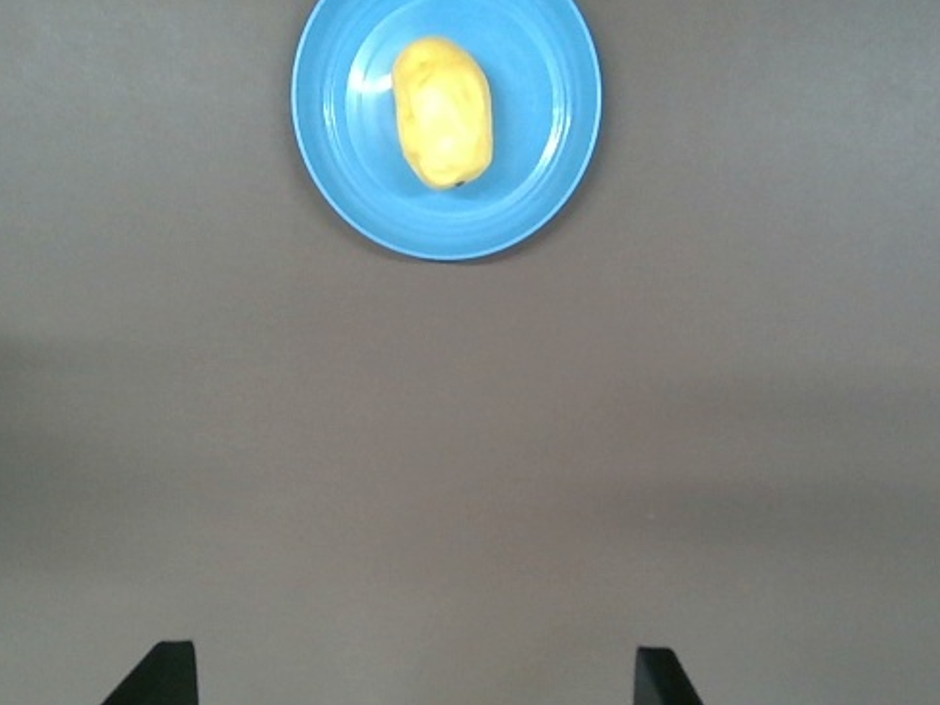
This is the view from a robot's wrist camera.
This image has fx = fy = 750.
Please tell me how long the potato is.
8.9 centimeters.
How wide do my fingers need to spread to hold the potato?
5.7 centimeters.
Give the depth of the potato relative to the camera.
45.1 centimeters.
